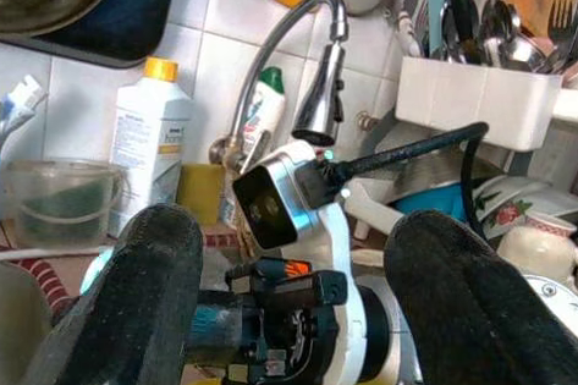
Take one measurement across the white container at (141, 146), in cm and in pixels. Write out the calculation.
Physical size ≈ 8.3 cm
Edges: (113, 144), (181, 151)
Size in the image = √((181 − 113)² + (151 − 144)²) = 68 px
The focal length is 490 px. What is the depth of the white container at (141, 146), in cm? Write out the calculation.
Depth = focal length × physical size ÷ size in the image = 490 × 8.3 ÷ 68 = 59.8 cm
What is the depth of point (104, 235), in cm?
57.6
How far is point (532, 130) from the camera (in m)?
0.63
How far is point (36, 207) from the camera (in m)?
0.51
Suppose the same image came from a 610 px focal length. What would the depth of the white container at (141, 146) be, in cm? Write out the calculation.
Depth = focal length × physical size ÷ size in the image = 610 × 8.3 ÷ 68 = 74.5 cm
